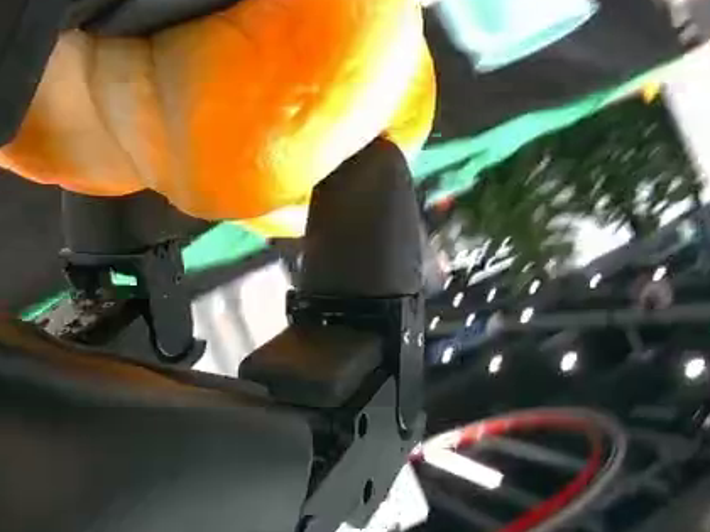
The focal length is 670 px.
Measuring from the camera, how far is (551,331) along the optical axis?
5.16 metres

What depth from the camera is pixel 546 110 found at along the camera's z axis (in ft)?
3.11

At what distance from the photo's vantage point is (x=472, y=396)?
5.23m

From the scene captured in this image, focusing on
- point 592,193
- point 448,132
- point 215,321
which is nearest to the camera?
point 448,132

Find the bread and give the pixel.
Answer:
(237, 95)

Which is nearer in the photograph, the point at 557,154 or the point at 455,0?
the point at 455,0

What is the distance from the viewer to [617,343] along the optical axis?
5051 mm

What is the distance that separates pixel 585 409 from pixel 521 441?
0.53 m

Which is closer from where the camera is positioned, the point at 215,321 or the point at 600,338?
the point at 215,321

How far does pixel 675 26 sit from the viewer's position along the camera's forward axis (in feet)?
3.29

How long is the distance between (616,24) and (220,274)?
2.437ft

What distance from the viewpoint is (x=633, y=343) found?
5.03 metres

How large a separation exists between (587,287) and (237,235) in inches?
183.09

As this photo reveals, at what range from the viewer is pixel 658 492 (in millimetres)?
4288

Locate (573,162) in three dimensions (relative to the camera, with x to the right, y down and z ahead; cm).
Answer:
(141.2, -67.1, 434.9)

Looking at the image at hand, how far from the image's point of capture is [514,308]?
5.24m

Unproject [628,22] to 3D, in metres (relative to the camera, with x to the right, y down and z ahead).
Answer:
(0.396, -0.355, 0.971)

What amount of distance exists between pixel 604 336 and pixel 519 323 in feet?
2.03
